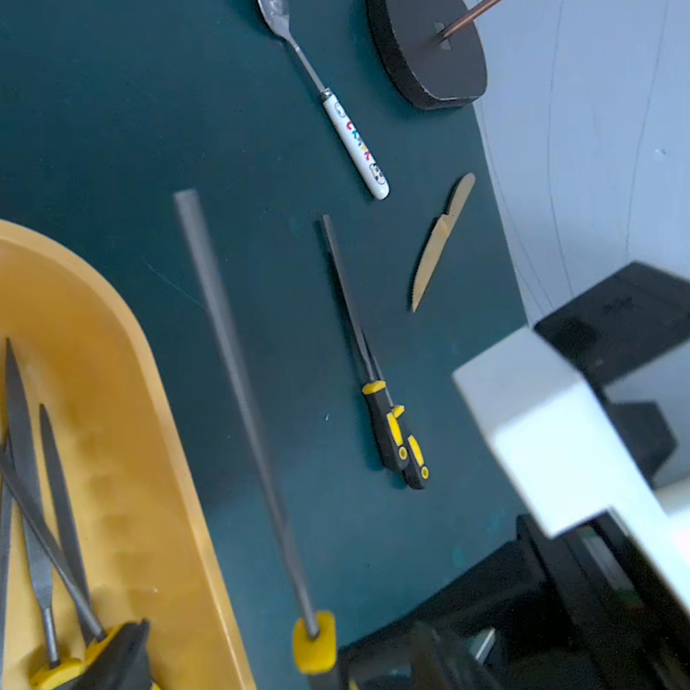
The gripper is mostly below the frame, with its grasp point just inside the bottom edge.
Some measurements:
How far forward must the end effector still travel before its fingertips draw even with the metal spoon? Answer: Along where the gripper points, the separation between its tips and the metal spoon is 0.33 metres.
Estimate the sideways and vertical offset of the metal spoon from the gripper's line of sight. Answer: Depth aside, aligning with the metal spoon needs a move of 0.01 metres to the left and 0.14 metres up.
